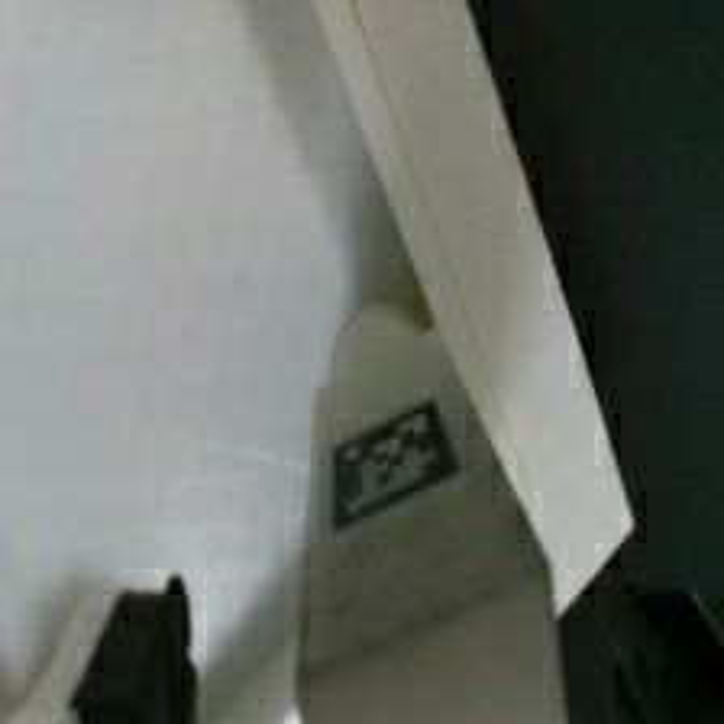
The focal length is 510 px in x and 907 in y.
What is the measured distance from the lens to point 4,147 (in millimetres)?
135

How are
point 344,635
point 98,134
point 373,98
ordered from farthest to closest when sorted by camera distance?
point 98,134
point 373,98
point 344,635

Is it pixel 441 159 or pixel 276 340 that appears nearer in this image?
pixel 441 159

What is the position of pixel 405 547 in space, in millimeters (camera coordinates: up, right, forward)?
(-15, 5, 72)

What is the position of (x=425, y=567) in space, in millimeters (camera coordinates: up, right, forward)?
(-16, 8, 68)

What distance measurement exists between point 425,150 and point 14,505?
0.13 m

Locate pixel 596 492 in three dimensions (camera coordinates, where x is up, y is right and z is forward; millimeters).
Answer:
(-19, 57, 128)

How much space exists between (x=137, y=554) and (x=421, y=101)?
0.366 feet

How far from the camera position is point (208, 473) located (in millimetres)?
151

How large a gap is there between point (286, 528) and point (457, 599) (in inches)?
3.94

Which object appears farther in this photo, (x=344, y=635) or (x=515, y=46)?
(x=515, y=46)

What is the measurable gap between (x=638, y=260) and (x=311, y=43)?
0.10m

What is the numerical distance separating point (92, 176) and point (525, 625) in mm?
129

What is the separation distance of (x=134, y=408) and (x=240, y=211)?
1.77 inches

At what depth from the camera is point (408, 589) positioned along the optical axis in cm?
6.6

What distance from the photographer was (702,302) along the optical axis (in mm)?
151

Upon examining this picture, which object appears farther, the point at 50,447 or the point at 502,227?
the point at 50,447

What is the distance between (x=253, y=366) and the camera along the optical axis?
0.15m

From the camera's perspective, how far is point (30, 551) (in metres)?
0.15

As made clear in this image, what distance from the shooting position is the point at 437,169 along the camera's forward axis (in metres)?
0.11

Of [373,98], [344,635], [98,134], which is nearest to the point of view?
[344,635]

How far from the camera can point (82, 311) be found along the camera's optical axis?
5.61 inches

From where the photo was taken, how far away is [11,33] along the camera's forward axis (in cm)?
13.1
